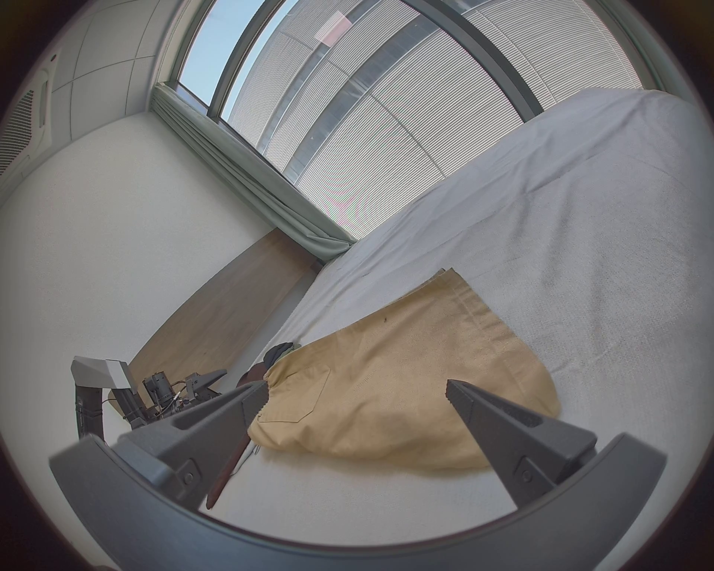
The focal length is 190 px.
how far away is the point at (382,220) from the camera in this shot Estimated at 121.1 cm.
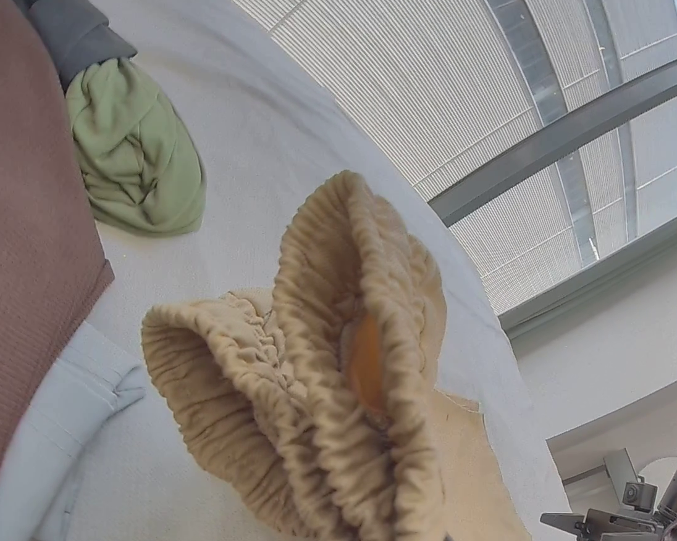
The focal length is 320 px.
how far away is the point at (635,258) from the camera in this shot Estimated at 147.7 cm.
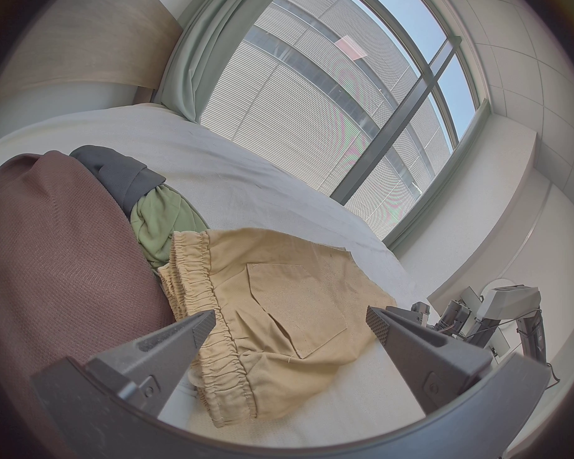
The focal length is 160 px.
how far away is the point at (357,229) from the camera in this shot Estimated at 94.6 cm.
